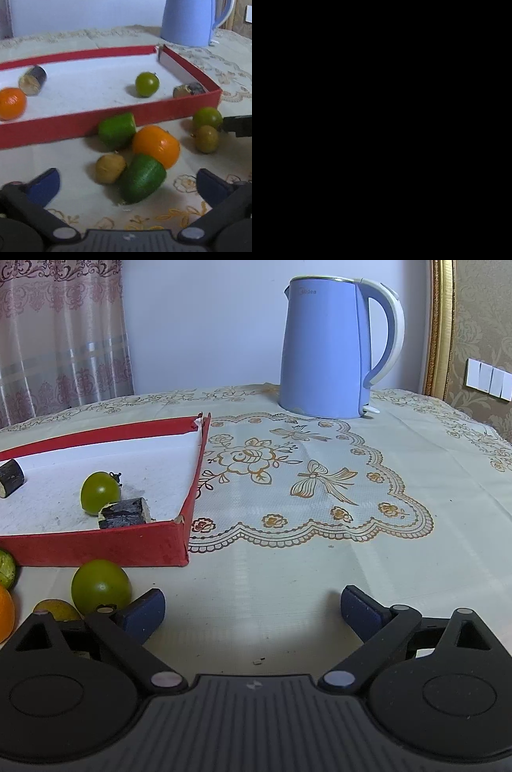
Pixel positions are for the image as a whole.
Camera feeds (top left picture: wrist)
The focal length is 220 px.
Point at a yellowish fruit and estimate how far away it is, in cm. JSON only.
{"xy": [110, 169], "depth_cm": 16.9}
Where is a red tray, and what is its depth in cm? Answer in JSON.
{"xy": [88, 123], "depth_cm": 21.7}
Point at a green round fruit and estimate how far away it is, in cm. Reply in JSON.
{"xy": [207, 118], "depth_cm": 22.9}
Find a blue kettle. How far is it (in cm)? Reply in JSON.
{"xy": [194, 8], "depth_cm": 51.1}
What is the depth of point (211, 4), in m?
0.516
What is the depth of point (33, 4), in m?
1.057
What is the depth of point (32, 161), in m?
0.194
